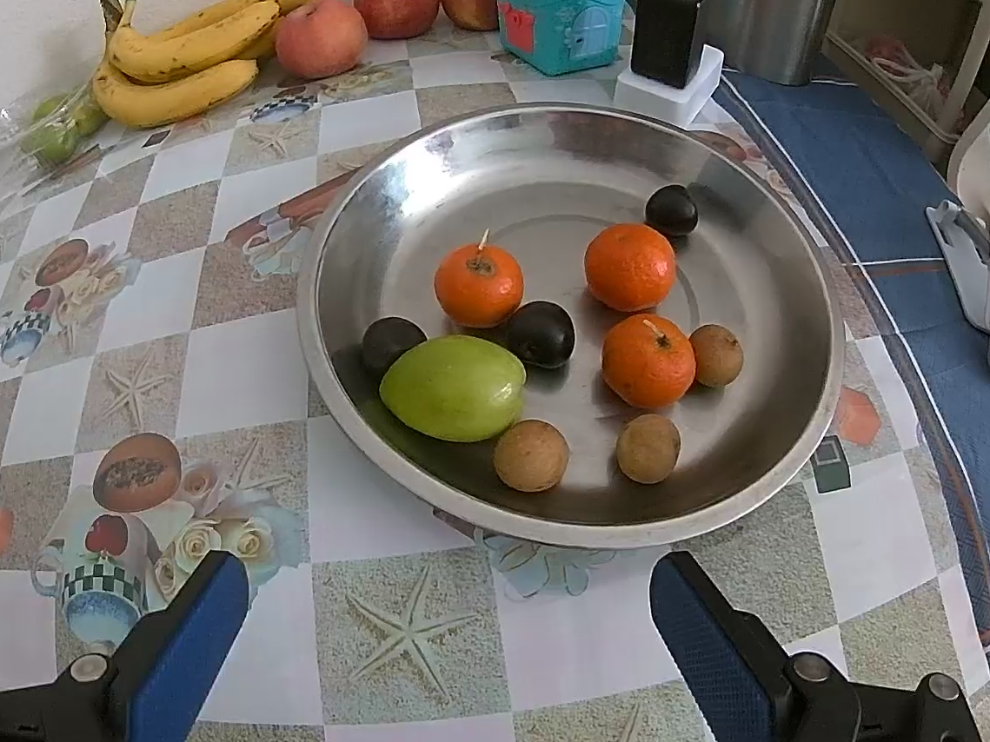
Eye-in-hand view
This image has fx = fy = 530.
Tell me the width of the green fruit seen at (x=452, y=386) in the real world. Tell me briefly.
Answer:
About 51mm across.
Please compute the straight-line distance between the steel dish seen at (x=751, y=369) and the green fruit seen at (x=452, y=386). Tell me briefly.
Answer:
Estimated: 132mm.
